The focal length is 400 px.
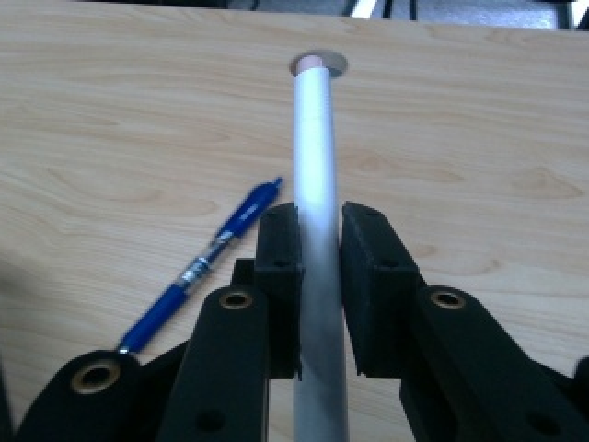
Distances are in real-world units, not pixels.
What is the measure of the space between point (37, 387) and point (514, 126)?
0.329 metres

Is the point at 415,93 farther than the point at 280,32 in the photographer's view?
No

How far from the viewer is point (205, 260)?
219 mm

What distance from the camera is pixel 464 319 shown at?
6.9 cm

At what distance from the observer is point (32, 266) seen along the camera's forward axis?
0.237m

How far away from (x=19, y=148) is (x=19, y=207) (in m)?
0.067

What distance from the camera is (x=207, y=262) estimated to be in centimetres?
21.9

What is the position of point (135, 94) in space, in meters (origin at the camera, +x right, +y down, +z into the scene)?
(-0.137, -0.108, 0.337)

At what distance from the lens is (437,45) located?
1.141ft

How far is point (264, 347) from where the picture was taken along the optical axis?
62 mm

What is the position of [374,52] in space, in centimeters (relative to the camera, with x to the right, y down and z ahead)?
(6.9, -14.6, 34.9)

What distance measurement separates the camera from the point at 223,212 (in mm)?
252

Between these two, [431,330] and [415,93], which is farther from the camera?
[415,93]

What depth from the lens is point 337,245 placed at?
0.104 m

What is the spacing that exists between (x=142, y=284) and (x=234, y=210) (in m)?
0.068

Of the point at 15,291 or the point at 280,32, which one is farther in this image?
the point at 280,32

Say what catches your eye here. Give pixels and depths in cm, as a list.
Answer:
- blue pen (199, 267): 21.7 cm
- table (486, 111): 29.3 cm

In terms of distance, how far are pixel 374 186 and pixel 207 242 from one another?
0.362 ft
